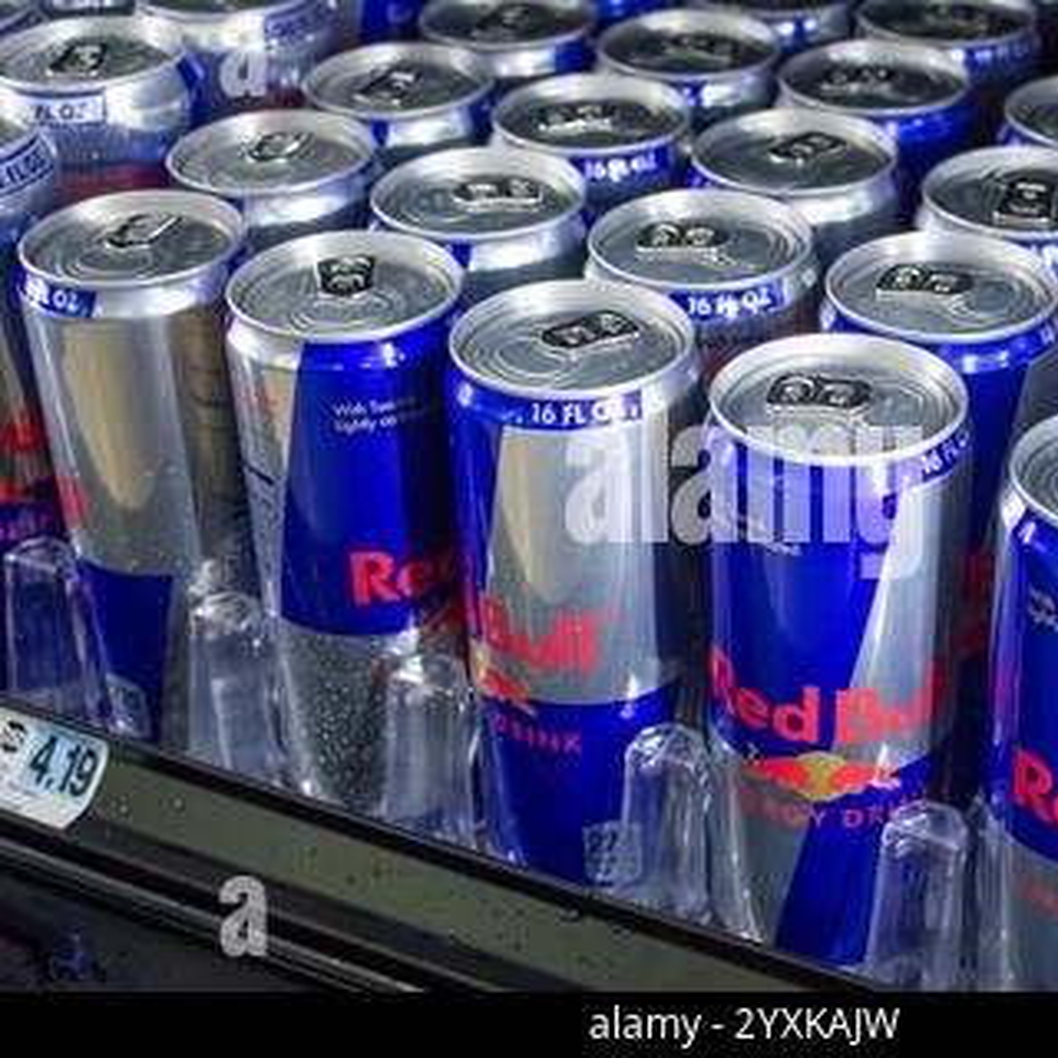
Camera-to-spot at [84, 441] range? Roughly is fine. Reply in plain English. The estimated depth of the spot at [84, 441] from the camera is 78 centimeters.
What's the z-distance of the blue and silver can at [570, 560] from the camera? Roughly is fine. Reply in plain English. From the viewpoint of this photo, the blue and silver can at [570, 560] is 72 centimeters away.
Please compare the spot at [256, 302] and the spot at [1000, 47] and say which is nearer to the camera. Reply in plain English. Between the spot at [1000, 47] and the spot at [256, 302], the nearer to the camera turns out to be the spot at [256, 302].
